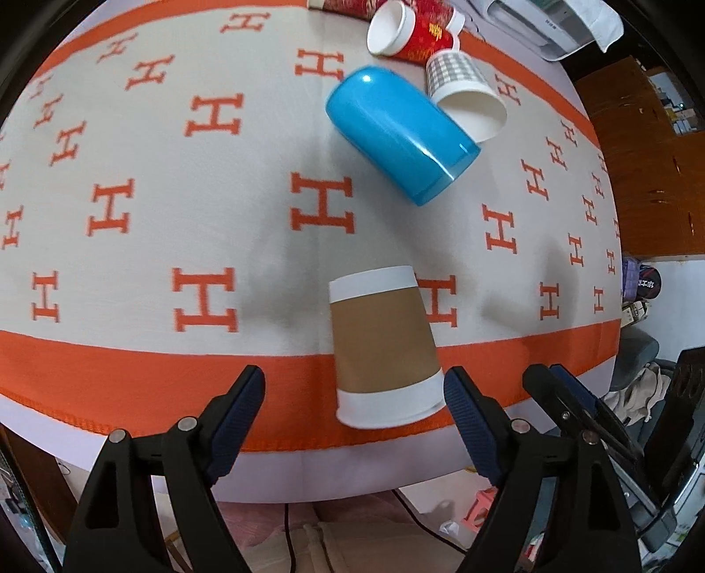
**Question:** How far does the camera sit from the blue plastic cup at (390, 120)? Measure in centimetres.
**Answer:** 14.9cm

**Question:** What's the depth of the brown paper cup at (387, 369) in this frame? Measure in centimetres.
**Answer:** 14.1cm

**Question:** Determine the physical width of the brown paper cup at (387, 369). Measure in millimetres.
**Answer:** 60mm

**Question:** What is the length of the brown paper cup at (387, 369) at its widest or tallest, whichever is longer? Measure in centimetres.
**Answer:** 8.7cm

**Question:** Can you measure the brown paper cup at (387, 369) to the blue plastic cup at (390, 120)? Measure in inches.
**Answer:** 6.1in

